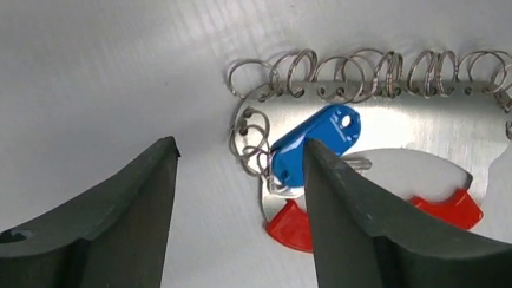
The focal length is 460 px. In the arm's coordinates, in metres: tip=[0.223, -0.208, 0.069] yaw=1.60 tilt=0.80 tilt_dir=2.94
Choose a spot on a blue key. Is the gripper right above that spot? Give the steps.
Blue key: at (333, 126)
Where the gripper would land: (209, 117)
Gap right in the picture ≈ 0.058 m
Gap up in the picture ≈ -0.007 m
Picture right, in the arm's axes = (cos(yaw), sin(yaw)) = (cos(1.60), sin(1.60)) = (-0.029, 1.000)
Picture up, in the arm's axes = (-sin(yaw), cos(yaw)) = (-1.000, -0.029)
Move = gap right * picture right + gap up * picture up = 0.058 * (-0.029, 1.000) + (-0.007) * (-1.000, -0.029) = (0.005, 0.058) m
Target = tip + move = (0.223, -0.208) + (0.005, 0.058) = (0.228, -0.150) m
Distance to move = sqrt(0.005^2 + 0.058^2) = 0.058 m
Lined up (within 0.02 m)? 0.058 >= 0.02, so no
